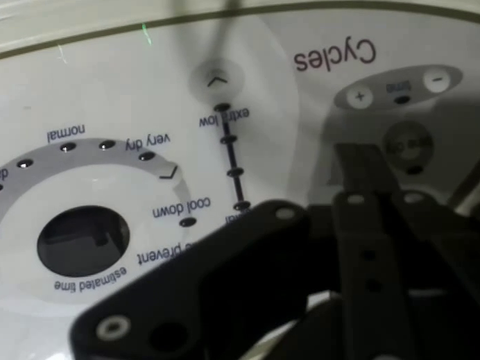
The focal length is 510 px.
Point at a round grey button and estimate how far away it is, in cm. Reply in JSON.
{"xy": [409, 143], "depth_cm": 19.5}
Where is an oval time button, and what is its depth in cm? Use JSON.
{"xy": [399, 90], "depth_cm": 19.7}
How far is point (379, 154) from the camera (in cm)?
15.6
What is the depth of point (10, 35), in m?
0.20
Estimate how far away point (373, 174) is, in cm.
14.3
